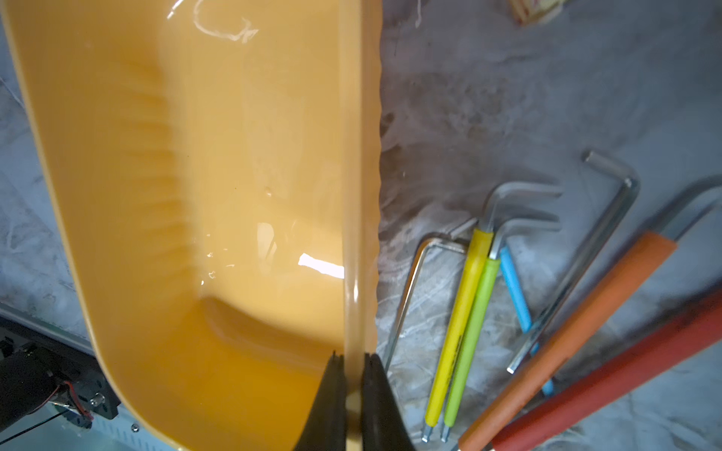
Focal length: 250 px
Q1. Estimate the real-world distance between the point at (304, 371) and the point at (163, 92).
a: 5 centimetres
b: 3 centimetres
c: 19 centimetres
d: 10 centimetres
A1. c

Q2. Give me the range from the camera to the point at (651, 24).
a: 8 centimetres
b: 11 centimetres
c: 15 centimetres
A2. b

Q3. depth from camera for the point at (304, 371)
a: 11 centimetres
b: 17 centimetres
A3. b

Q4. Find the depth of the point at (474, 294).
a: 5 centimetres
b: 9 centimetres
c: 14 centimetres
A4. c

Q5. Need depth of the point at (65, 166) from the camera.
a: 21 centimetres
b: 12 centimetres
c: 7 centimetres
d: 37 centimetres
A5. b

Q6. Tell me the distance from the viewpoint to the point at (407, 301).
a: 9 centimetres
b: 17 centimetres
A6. b

